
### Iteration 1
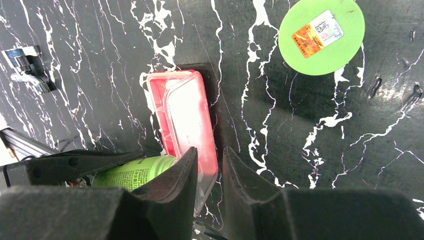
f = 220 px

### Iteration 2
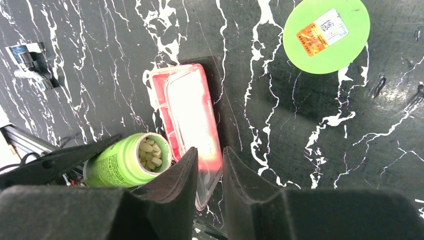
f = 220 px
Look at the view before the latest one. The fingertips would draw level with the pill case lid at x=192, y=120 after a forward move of 0.05 meters.
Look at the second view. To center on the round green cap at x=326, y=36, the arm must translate right.
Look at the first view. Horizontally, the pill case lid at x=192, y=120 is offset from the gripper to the left.
